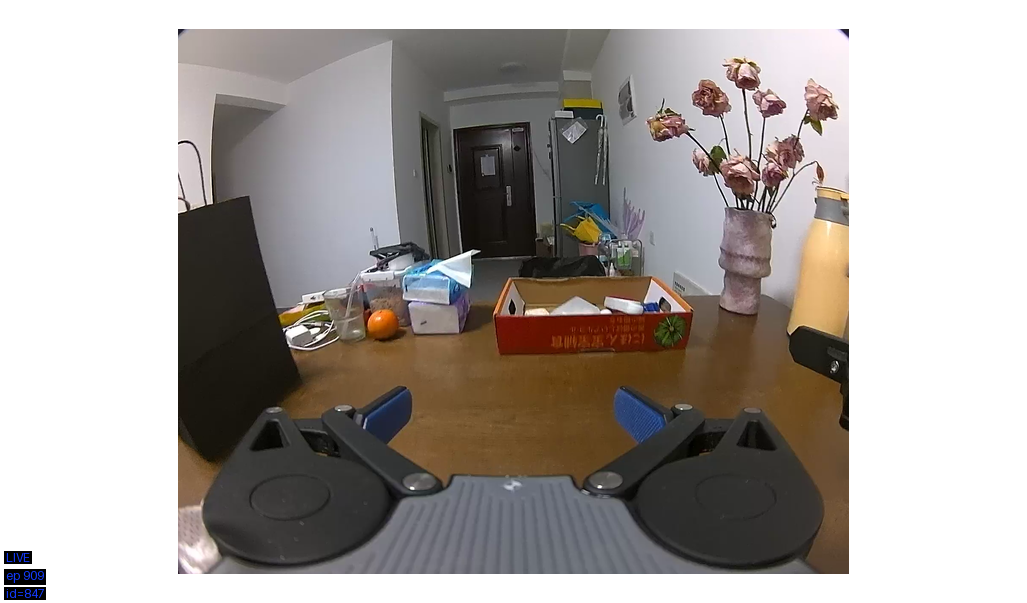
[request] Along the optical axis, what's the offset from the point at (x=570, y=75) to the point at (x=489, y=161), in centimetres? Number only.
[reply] 141
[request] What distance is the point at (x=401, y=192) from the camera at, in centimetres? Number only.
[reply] 276
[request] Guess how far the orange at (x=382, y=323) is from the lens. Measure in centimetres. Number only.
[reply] 59
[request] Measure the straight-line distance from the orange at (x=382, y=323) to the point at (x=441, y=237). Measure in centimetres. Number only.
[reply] 360
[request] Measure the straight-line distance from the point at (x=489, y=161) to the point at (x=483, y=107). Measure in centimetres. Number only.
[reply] 87
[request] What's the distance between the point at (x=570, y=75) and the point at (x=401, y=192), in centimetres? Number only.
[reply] 244
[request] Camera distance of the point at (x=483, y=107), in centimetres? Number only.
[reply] 419
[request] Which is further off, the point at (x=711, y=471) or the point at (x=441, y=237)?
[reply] point at (x=441, y=237)
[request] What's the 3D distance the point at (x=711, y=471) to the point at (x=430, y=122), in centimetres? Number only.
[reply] 425
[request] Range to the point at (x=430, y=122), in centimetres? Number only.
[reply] 346
